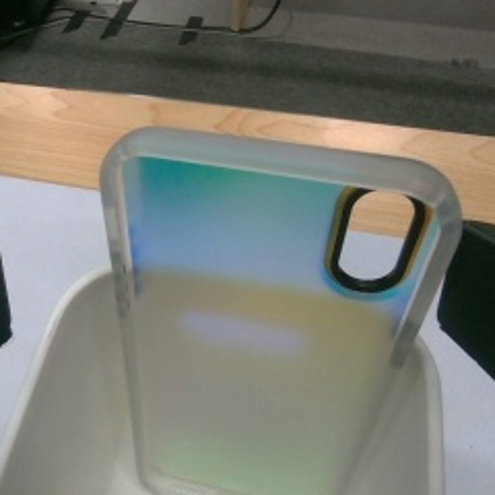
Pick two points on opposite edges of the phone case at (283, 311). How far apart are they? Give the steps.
Physical span ~ 7.4 cm
Opposite edges: (120, 311), (425, 311)
Apparent span = 425 - 120 = 305 px
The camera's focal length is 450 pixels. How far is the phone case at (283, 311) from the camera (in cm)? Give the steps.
Distance = focal length * physical span / apparent span = 450 * 7.4 / 305 = 10.9 cm
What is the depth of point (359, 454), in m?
0.136
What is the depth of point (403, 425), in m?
0.115
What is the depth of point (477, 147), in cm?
27.7
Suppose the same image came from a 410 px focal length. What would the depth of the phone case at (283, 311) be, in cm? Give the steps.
Distance = focal length * physical span / apparent span = 410 * 7.4 / 305 = 9.9 cm
